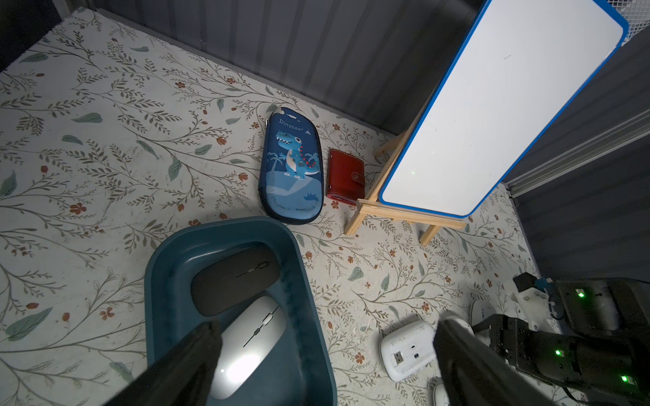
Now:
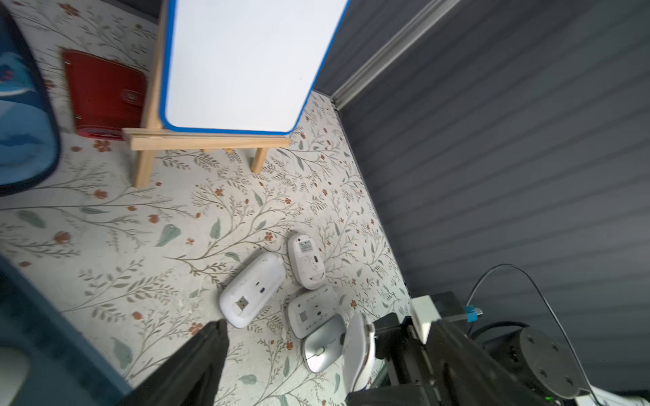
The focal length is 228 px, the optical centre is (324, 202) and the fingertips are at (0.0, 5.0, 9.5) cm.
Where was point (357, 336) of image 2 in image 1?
out of view
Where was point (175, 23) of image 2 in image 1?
[412, 142]
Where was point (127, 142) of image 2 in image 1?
[358, 207]
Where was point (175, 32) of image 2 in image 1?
[409, 145]
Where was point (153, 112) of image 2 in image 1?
[376, 191]
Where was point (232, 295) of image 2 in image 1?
[391, 345]
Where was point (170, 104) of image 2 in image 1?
[388, 187]
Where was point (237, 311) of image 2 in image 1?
[393, 362]
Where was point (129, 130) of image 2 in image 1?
[361, 200]
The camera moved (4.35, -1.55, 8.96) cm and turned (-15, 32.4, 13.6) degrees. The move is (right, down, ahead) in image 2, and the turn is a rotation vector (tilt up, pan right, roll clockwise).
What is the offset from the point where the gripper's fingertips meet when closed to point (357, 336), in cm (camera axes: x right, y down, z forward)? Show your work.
Match in image 1: out of view, so can't triangulate
Depth ≈ 24.1 cm
Right of the camera ≈ 3.5 cm
Down from the camera ≈ 13.3 cm
Offset = (right, down, depth) - fingertips = (3.5, 13.3, 24.1) - (0.0, 5.0, 9.5) = (3.5, 8.3, 14.6) cm
Between the fingers? no
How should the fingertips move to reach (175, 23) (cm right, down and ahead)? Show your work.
Match in image 1: (412, 142)
Lens distortion: small
Corrected for the turn = (412, 142) rotated by (15, -32.4, -13.6) degrees = (255, 69)
Disparity in x = 255 - 175 = 80 px
Pixels from centre = 255 - 324 = -69 px
Depth = (focal length · move right - pixels from centre · move ahead) / disparity = (228 · 4.35 - (-69) · 8.96) / 80 = (991.8 - (-618.24)) / 80 = 1610.04 / 80 = 20.1 cm
Right of the camera ≈ -13.1 cm
Down from the camera ≈ -14.8 cm
Offset = (right, down, depth) - fingertips = (-13.1, -14.8, 20.1) - (0.0, 5.0, 9.5) = (-13.1, -19.8, 10.6) cm
Between the fingers? no
